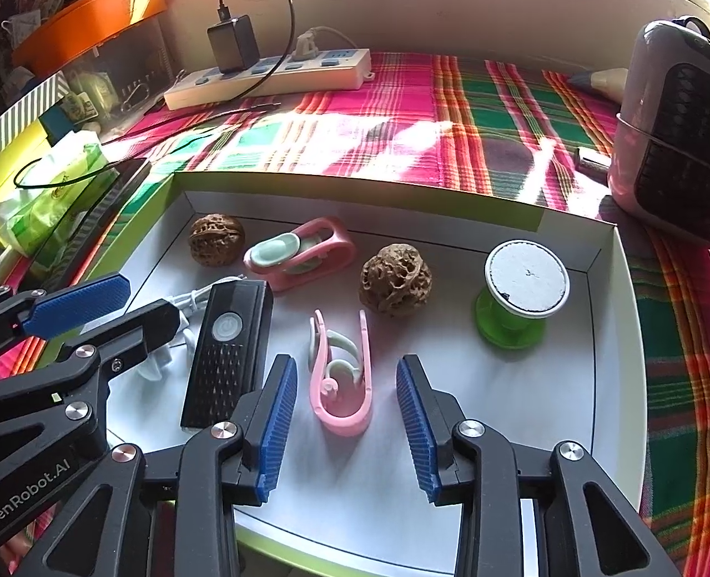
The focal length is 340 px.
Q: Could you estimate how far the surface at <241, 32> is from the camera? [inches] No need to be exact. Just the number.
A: 11
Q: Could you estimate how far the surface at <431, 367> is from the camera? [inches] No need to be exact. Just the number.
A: 5
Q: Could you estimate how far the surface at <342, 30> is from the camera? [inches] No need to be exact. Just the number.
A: 15
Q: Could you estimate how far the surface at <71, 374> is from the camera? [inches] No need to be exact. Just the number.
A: 3
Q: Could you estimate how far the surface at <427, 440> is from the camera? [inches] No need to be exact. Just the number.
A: 3
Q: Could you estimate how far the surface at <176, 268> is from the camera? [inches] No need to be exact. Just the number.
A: 7
